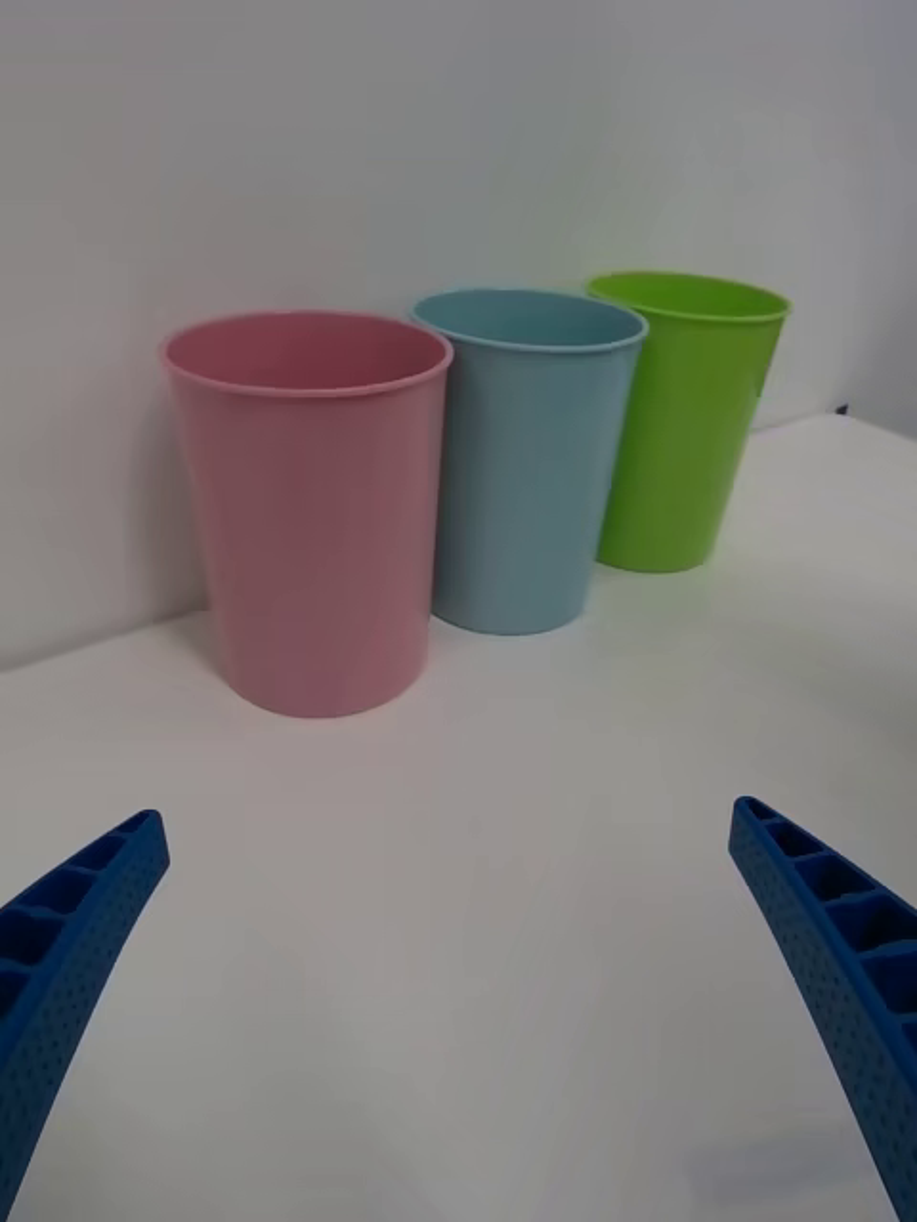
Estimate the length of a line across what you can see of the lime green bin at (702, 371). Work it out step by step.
True size ≈ 26.0 cm
Edge pixels: (688, 275), (688, 568)
Size in pixels = 568 − 275 = 293 px
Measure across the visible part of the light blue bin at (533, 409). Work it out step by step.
True size ≈ 26.6 cm
Edge pixels: (530, 291), (530, 632)
Size in pixels = 632 − 291 = 341 px
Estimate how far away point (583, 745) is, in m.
0.50
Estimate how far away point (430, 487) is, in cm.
46.1
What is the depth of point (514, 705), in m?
0.53
